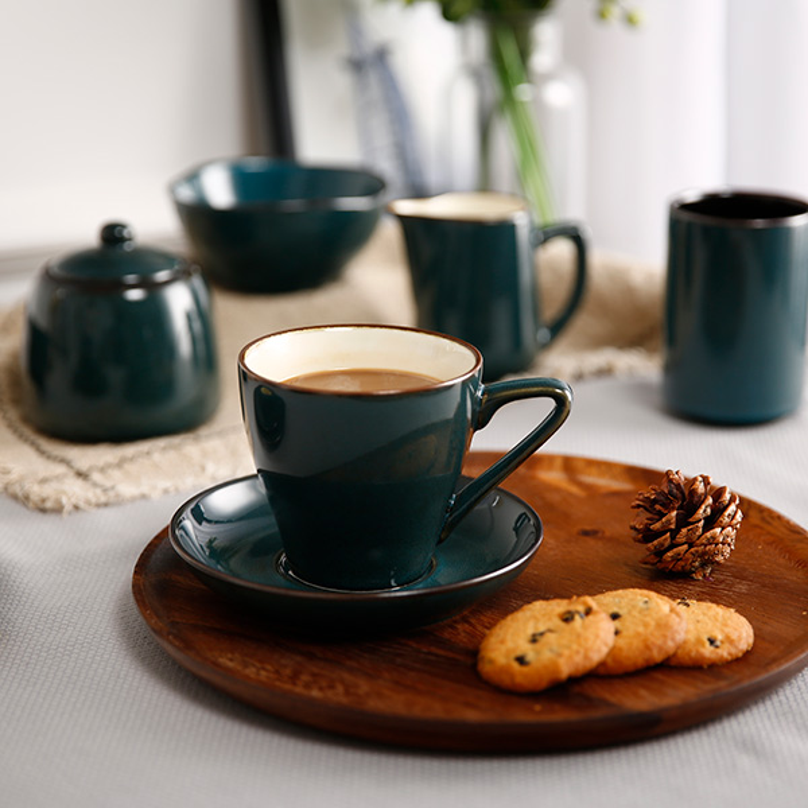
the teal ceramic cup near <373, 447> distance from viewpoint: 0.613 m
the sugar bowl near <119, 344> distance from viewpoint: 0.813 m
the sugar bowl lid distance from viewpoint: 0.818 m
the teal bowl near <275, 220> distance from viewpoint: 0.957 m
point <341, 410> distance from viewpoint: 0.609 m
the teal saucer distance from viewpoint: 0.603 m
